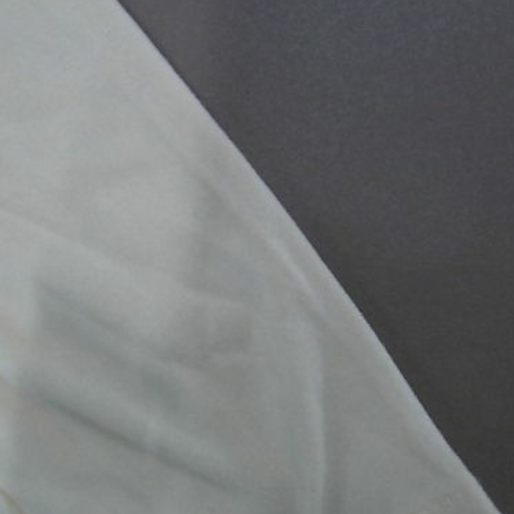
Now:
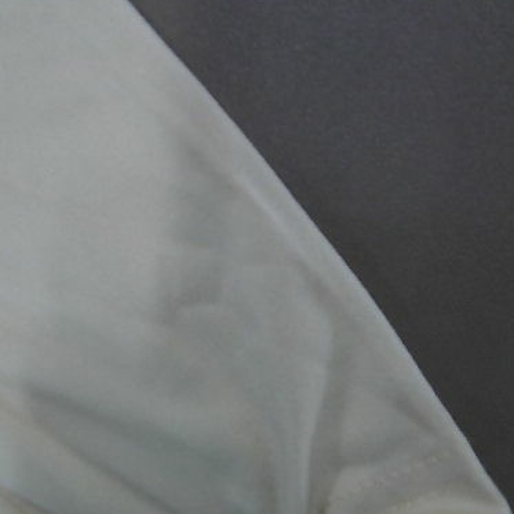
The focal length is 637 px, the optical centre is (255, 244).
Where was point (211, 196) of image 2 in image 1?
[246, 255]
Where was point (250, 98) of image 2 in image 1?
[285, 170]
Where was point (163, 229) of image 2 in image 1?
[201, 282]
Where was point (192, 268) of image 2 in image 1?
[225, 318]
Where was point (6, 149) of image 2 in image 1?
[66, 203]
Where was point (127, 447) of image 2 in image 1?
[156, 477]
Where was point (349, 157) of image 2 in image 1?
[371, 228]
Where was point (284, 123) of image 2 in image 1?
[315, 194]
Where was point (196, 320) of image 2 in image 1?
[226, 366]
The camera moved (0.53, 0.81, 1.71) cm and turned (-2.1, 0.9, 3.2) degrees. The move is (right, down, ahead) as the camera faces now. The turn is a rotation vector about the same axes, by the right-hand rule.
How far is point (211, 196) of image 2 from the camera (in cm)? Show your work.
Same point in image 1: (246, 255)
Lens distortion: small
With the camera's turn undone = (246, 255) rotated by (2.1, -0.9, -3.2) degrees = (236, 232)
Parallax in y = 232 − 196 = 36 px
Pixels from centre = 232 − 244 = -12 px
Depth = (focal length × move down − pixels from centre × move ahead) ÷ parallax = (637 × 0.81 − (-12) × 1.71) ÷ 36 = (515.97 − (-20.52)) ÷ 36 = 536.49 ÷ 36 = 14.9 cm
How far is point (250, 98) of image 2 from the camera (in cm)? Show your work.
Same point in image 1: (285, 170)
Lens distortion: small
With the camera's turn undone = (285, 170) rotated by (2.1, -0.9, -3.2) degrees = (270, 145)
Parallax in y = 145 − 98 = 47 px
Pixels from centre = 145 − 244 = -99 px
Depth = (focal length × move down − pixels from centre × move ahead) ÷ parallax = (637 × 0.81 − (-99) × 1.71) ÷ 47 = (515.97 − (-169.29)) ÷ 47 = 685.26 ÷ 47 = 14.6 cm
